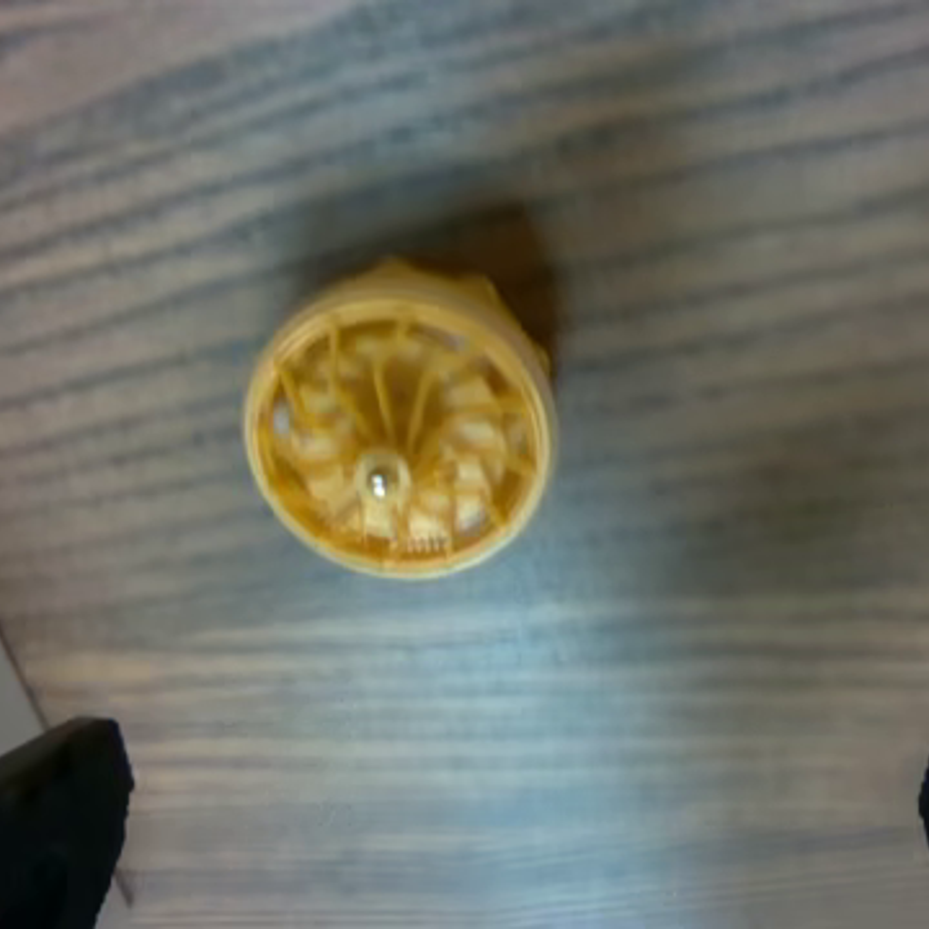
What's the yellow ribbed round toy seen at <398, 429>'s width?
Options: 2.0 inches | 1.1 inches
2.0 inches
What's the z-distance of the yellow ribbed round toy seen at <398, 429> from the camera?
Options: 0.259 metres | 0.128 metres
0.128 metres
